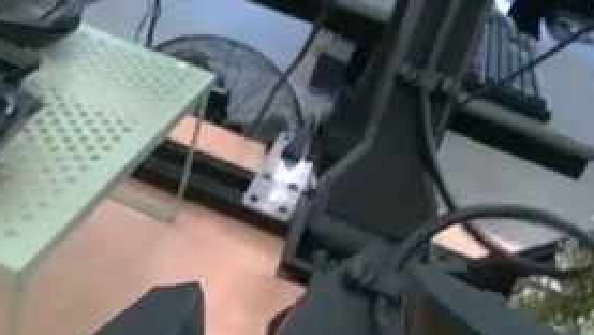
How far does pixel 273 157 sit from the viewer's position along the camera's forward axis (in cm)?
77.6

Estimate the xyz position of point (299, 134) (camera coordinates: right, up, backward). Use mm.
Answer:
(0, 39, -831)

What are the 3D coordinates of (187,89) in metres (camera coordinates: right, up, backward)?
(-0.087, 0.061, -0.540)

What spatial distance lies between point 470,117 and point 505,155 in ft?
0.27

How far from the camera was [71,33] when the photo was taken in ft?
1.86

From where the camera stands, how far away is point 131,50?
0.57m

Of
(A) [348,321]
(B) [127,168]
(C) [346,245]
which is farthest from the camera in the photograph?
(B) [127,168]

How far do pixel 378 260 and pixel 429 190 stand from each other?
0.292 ft

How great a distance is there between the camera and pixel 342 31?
103.9 centimetres

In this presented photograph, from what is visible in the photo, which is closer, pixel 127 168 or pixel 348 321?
pixel 348 321

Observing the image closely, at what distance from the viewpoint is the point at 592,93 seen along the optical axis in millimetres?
1269

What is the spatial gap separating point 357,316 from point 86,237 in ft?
1.22

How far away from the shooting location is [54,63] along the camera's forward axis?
506 mm

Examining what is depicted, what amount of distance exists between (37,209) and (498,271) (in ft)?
1.49

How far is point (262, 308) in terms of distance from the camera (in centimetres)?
58.5

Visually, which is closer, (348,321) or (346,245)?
(348,321)

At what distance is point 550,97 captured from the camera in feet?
3.82

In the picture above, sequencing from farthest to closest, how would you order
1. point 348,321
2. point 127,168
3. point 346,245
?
point 127,168
point 346,245
point 348,321

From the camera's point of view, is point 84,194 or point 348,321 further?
point 84,194

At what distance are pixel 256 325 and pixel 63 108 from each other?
236 mm

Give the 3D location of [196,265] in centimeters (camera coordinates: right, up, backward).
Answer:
(-9.0, -8.6, -60.7)

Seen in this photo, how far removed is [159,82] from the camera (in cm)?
53.2

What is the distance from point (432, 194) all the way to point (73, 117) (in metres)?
0.23
